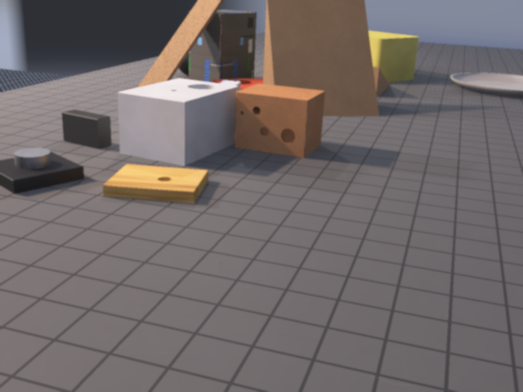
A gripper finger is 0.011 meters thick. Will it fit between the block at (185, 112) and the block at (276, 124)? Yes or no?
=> No
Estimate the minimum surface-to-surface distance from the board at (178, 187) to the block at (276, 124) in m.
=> 0.111 meters
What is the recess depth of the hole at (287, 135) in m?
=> 0.008 meters
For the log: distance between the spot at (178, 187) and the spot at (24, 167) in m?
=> 0.136 meters
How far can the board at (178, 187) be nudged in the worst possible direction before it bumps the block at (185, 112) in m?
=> 0.037 meters
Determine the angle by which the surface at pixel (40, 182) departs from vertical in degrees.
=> 0°
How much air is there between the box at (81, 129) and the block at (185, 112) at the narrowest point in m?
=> 0.024 meters
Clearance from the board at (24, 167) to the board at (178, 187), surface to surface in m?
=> 0.031 meters
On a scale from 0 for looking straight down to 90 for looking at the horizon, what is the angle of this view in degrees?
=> 70°
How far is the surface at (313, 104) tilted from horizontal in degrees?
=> 90°
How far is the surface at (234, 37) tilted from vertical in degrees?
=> 0°
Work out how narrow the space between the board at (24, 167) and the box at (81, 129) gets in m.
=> 0.061 meters
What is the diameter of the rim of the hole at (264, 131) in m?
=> 0.010 meters
